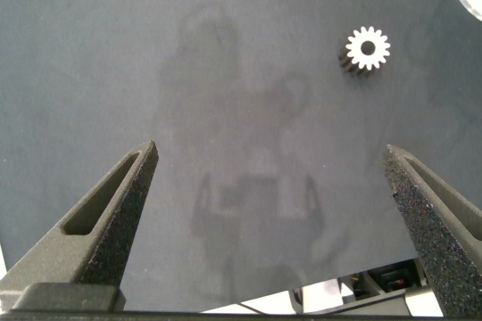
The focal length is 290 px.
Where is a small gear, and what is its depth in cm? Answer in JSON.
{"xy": [363, 53], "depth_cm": 29.7}
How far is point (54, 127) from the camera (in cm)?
30.2
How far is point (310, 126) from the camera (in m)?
0.303
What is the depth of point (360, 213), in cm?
30.0
